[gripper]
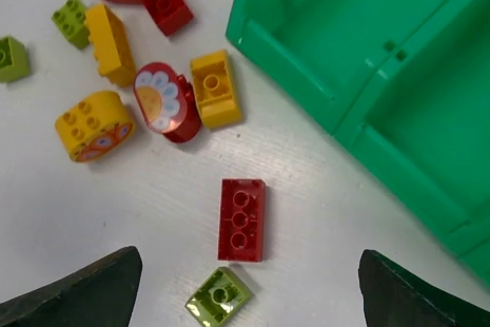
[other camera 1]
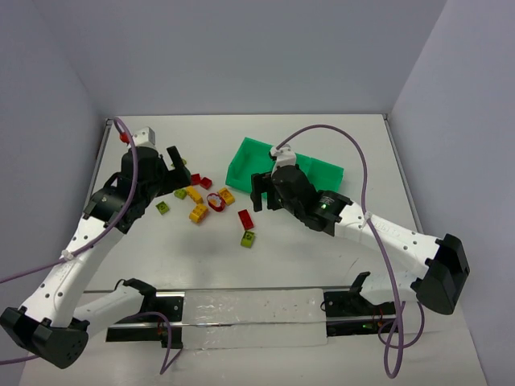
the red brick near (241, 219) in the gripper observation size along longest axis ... 64mm
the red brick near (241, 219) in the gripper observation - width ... 35mm
